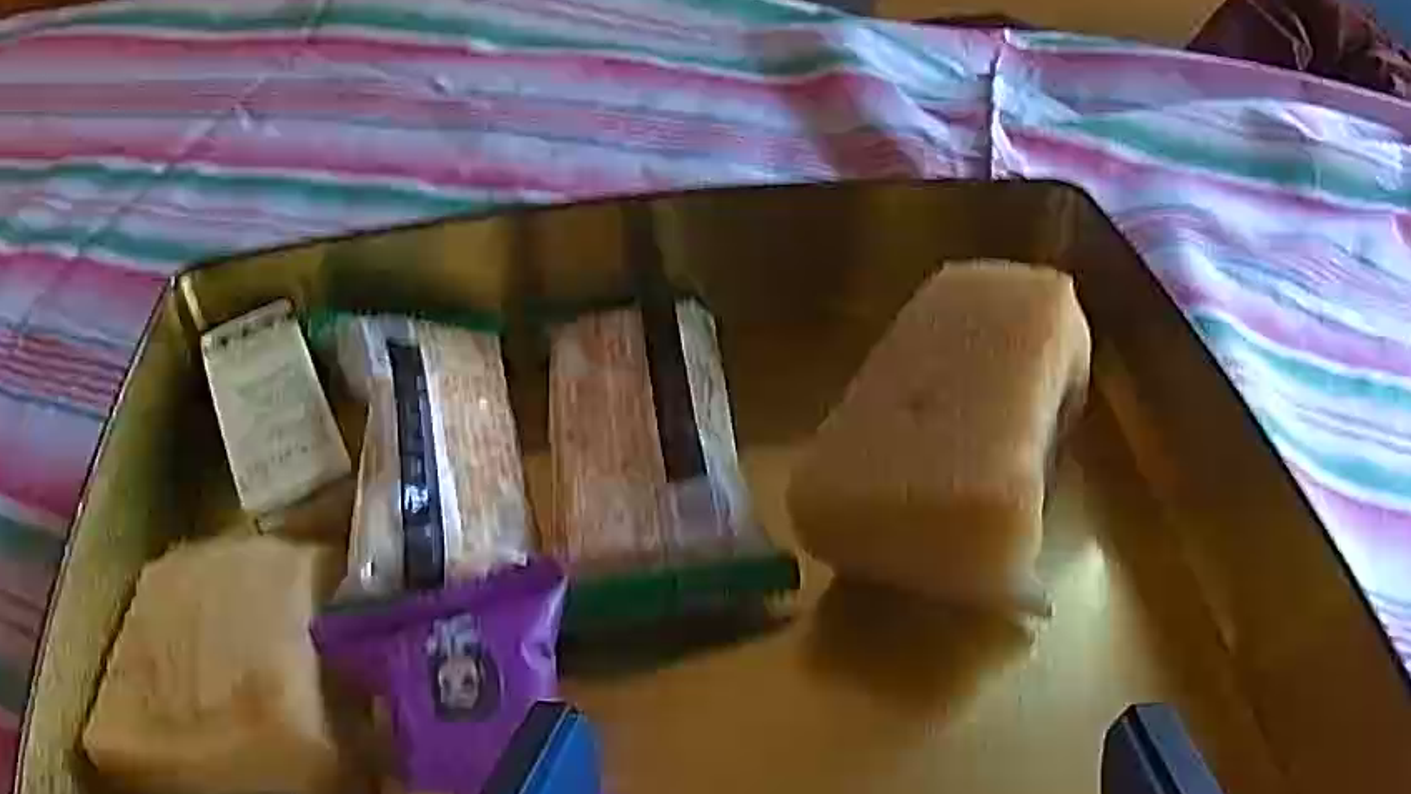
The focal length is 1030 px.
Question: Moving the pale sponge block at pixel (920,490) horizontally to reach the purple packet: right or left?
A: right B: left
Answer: B: left

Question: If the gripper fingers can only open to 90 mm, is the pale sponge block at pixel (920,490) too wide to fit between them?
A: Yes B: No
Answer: B: No

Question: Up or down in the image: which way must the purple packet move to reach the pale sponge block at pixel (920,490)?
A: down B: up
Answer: B: up

